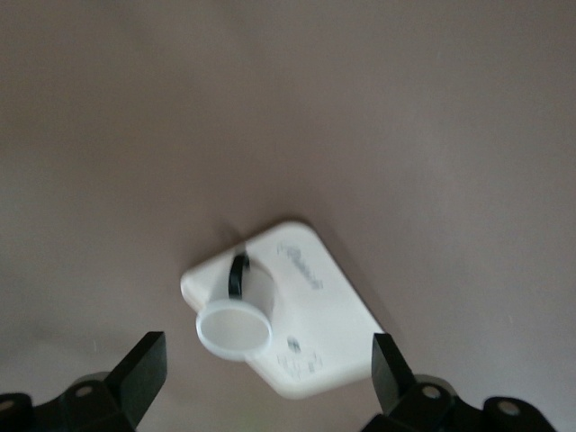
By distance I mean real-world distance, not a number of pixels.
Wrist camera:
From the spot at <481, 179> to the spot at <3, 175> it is 588 millimetres.
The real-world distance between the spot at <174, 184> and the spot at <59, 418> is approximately 357 millimetres.
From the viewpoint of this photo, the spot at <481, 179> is 404 millimetres away.
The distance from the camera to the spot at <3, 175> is 438 millimetres.
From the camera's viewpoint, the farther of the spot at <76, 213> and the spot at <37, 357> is the spot at <37, 357>.
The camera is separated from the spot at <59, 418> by 97 millimetres.
